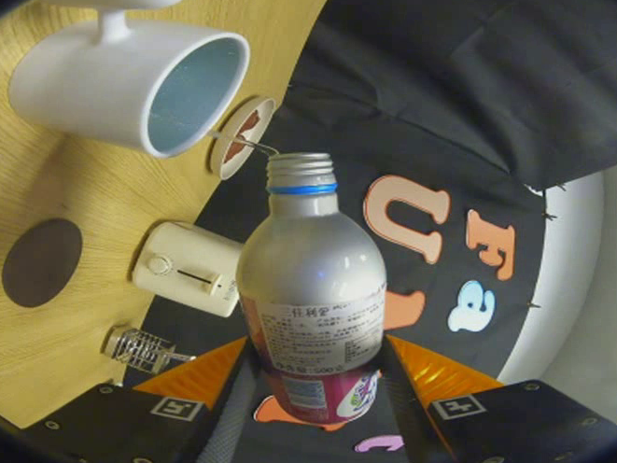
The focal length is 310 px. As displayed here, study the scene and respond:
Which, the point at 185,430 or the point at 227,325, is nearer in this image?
the point at 185,430

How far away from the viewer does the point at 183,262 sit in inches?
17.54

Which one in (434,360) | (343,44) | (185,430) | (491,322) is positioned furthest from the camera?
(491,322)

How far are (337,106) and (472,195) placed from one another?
0.60 metres

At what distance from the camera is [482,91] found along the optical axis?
61.4 cm

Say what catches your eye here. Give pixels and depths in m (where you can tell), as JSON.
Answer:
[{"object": "cup", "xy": [130, 81]}, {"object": "bottle", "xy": [311, 278], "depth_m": 0.103}]

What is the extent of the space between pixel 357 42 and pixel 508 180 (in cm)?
79.5

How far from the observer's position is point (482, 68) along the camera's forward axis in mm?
542

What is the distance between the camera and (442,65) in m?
0.59

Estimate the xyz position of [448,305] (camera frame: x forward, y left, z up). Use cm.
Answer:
(92.4, -46.9, -28.5)

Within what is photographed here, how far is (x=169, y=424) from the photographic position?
63 millimetres

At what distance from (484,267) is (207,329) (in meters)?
0.94

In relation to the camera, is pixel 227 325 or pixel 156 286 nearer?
pixel 156 286

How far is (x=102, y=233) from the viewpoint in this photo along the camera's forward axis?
0.30 m

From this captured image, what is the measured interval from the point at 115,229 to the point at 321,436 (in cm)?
91.4

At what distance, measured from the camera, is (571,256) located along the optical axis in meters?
1.13

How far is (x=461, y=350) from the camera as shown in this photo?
2.957 feet

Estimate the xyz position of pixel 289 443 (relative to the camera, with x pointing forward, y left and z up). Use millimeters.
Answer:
(749, 62, -777)
